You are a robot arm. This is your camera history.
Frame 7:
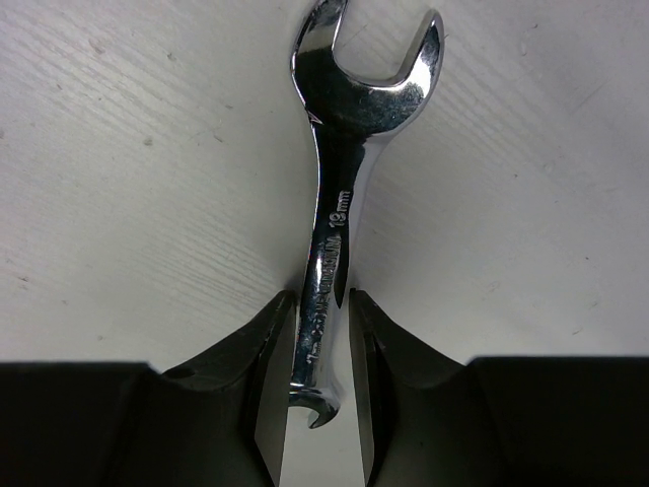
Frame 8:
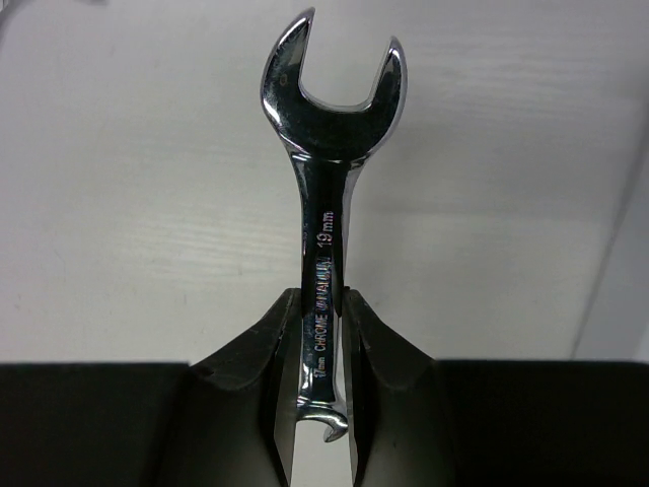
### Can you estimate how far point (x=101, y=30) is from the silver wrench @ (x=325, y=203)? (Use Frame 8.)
12.4 cm.

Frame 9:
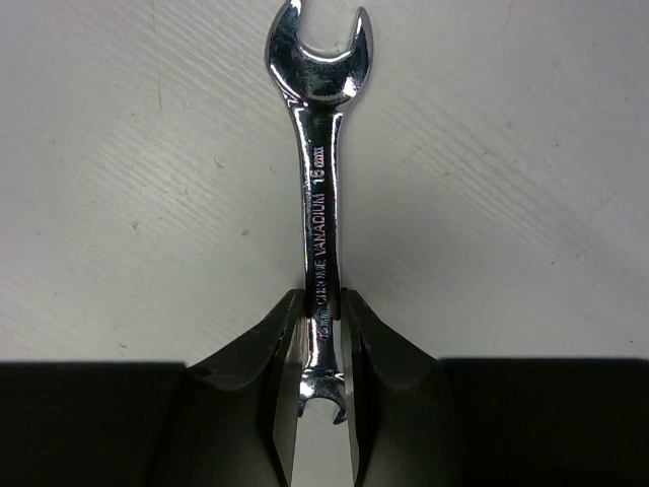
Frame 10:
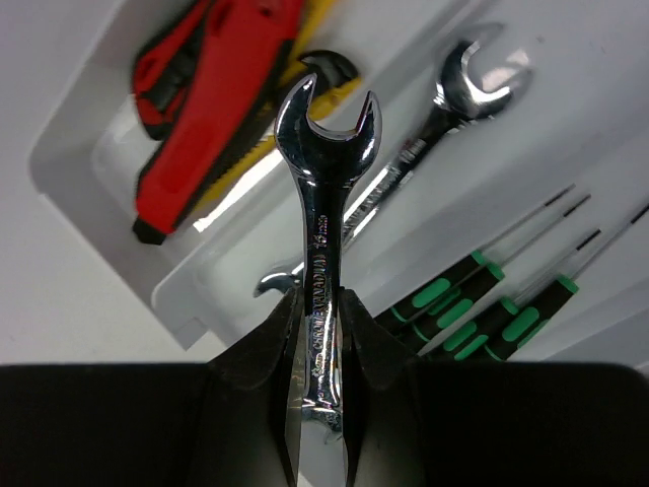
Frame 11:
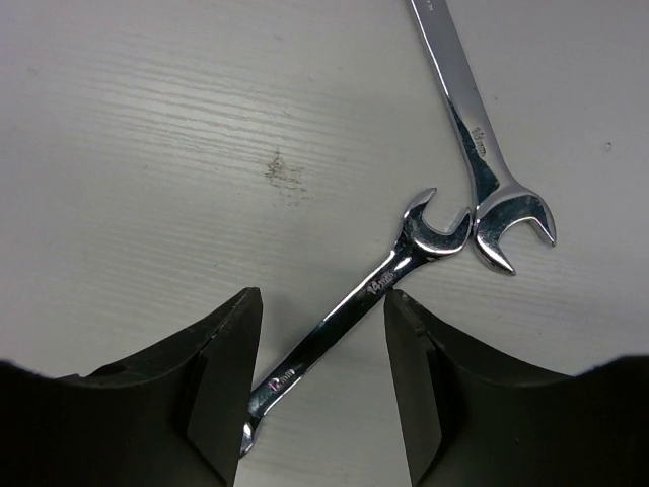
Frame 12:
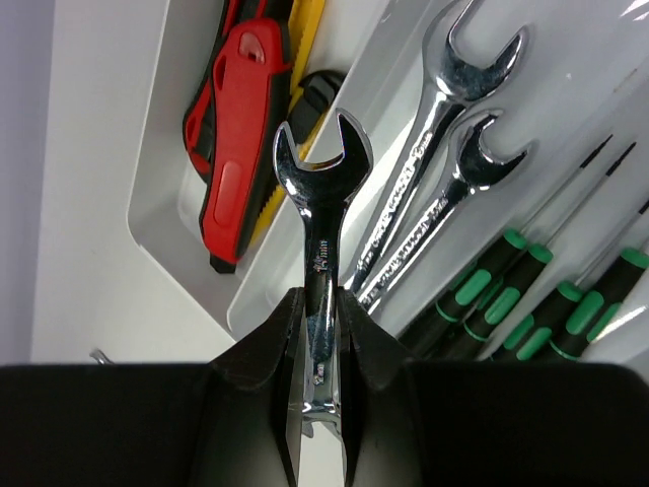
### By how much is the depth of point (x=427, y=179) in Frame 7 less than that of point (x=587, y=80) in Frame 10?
4.0 cm.

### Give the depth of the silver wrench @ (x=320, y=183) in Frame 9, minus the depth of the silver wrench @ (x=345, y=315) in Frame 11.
-3.8 cm.

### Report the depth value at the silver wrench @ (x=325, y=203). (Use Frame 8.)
11.7 cm.

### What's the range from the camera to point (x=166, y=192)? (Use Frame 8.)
18.7 cm.

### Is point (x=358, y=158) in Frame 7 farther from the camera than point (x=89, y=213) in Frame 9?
No.

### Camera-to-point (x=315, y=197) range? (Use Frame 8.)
11.6 cm.

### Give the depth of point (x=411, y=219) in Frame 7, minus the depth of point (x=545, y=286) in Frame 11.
-3.9 cm.

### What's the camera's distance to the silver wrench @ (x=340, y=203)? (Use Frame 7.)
12.2 cm.

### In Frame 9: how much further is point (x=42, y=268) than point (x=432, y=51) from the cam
3.0 cm.

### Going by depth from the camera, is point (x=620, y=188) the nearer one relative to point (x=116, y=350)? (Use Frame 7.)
Yes.

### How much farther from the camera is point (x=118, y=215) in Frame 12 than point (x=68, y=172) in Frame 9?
21.7 cm.

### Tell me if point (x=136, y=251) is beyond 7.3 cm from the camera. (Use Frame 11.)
Yes.

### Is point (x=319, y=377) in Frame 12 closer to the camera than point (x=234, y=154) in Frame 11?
Yes.

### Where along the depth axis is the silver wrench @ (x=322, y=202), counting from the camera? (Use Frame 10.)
12.4 cm.

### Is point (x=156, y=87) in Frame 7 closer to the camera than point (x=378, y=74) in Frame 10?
Yes.

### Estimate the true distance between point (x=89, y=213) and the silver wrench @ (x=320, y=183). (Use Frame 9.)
8.2 cm.

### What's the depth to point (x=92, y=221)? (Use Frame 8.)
19.7 cm.

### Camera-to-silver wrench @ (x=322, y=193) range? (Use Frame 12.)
12.7 cm.

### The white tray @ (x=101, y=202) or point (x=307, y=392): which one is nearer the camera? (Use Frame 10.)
Point (x=307, y=392).

